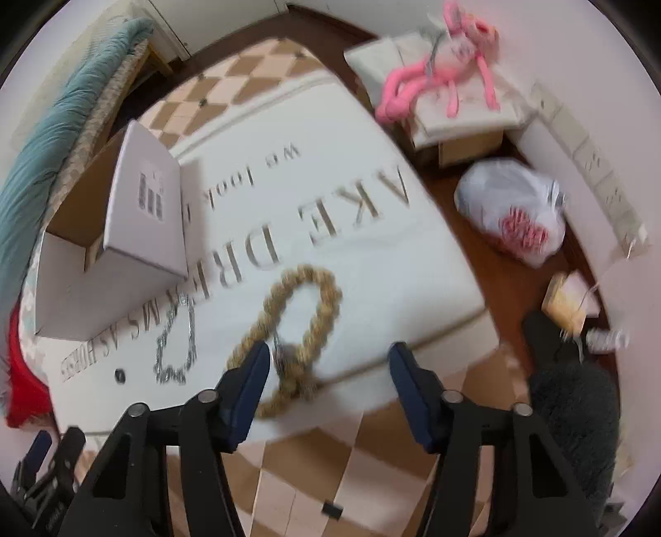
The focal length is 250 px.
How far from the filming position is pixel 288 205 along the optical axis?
0.155 metres

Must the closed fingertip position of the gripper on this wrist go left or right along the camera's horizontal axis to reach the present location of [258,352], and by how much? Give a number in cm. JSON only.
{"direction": "left", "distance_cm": 3.1}

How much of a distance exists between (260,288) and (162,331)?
0.087 meters

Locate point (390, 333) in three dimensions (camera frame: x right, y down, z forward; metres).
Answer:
(0.032, 0.028, 0.128)

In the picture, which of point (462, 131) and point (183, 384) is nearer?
point (183, 384)

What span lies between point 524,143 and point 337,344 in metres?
0.732

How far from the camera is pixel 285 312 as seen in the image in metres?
0.141

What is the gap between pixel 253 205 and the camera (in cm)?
16.0

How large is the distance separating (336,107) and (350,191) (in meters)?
0.086

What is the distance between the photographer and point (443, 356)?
120mm

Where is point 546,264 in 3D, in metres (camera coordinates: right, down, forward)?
(0.580, -0.043, 0.492)

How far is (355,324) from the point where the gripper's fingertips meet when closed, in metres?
0.019

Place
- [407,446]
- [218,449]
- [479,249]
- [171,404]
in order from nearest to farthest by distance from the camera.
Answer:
[218,449] < [407,446] < [171,404] < [479,249]

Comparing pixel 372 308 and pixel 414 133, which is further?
pixel 414 133

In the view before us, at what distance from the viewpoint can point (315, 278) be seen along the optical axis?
14.1 centimetres

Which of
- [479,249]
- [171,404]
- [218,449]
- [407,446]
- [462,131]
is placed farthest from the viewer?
[479,249]

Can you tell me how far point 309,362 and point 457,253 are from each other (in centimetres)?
10.2

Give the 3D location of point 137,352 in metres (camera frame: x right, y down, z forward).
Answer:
(-0.154, 0.058, 0.156)

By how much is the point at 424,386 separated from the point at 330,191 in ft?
0.400

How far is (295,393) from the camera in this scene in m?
0.130

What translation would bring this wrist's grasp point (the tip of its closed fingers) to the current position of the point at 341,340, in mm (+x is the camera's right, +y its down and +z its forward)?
(5, -5, 3)

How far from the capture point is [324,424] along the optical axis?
124 mm

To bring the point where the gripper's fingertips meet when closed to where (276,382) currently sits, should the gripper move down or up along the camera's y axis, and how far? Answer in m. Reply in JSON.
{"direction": "down", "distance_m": 0.020}

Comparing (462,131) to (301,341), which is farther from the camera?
(462,131)

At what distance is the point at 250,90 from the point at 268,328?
9.13 inches

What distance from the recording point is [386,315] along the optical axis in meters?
0.130

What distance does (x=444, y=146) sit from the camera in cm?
46.2
